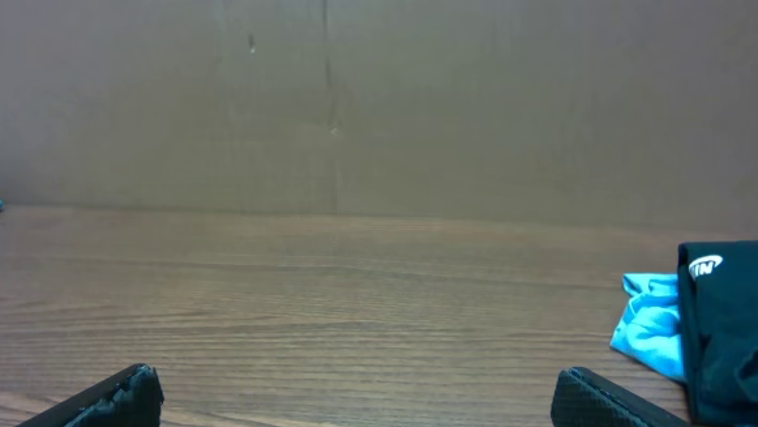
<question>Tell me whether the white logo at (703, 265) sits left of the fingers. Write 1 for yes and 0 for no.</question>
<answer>0</answer>
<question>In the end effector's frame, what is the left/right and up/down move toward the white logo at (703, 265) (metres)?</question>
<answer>0.290 to the right and 0.099 down</answer>
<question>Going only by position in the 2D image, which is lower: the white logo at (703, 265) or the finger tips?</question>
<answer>the finger tips</answer>
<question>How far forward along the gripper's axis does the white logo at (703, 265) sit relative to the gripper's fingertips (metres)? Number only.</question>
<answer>0.239</answer>
